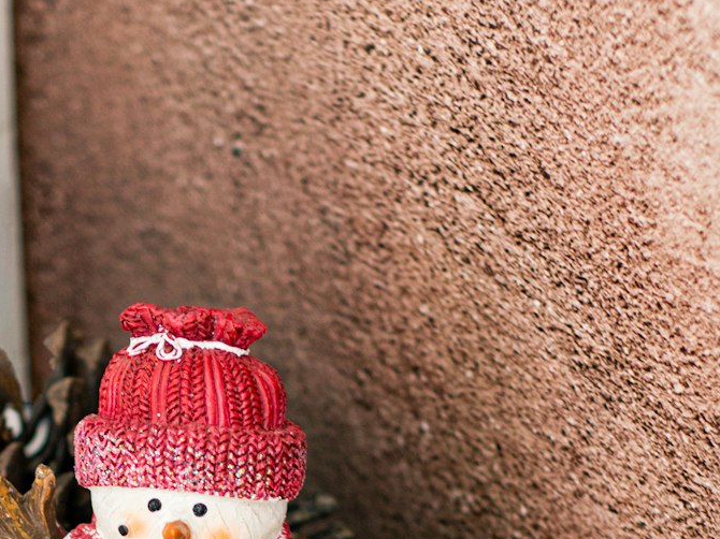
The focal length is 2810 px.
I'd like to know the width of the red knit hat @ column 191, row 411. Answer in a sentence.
The estimated width of the red knit hat @ column 191, row 411 is 44 mm.
